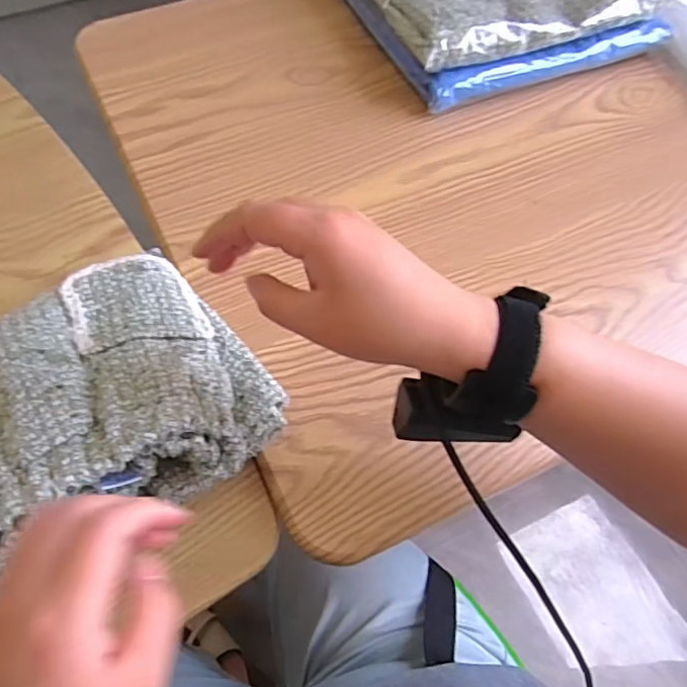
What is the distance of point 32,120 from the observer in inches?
21.42

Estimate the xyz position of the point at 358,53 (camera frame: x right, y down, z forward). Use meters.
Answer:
(0.014, -0.294, 0.609)

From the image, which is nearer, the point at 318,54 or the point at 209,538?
the point at 209,538

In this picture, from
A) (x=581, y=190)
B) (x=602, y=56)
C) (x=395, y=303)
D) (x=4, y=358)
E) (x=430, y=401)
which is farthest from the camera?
(x=602, y=56)

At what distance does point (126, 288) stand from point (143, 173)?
0.513 feet

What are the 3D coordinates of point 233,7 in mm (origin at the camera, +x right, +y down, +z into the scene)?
(-121, -364, 650)

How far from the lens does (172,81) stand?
578 mm

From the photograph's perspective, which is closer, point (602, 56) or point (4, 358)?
point (4, 358)

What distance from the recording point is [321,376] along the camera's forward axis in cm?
42.3

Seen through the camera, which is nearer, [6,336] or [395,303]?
[395,303]

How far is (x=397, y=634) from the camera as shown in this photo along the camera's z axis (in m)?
0.505

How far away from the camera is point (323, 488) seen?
0.384 meters

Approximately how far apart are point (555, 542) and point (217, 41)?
1.020 meters

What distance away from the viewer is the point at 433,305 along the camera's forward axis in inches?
10.42

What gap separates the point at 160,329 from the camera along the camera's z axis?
0.376 meters

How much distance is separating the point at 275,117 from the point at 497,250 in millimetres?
244

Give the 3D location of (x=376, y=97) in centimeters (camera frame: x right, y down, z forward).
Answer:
(3.1, -23.6, 57.5)

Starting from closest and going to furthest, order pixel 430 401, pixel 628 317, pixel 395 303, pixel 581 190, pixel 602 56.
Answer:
pixel 395 303 → pixel 430 401 → pixel 628 317 → pixel 581 190 → pixel 602 56

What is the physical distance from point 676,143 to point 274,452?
489 millimetres

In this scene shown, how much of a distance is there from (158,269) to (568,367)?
29.4 centimetres

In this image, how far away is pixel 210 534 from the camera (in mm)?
372

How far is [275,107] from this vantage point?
567mm

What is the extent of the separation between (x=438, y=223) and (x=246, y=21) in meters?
0.331
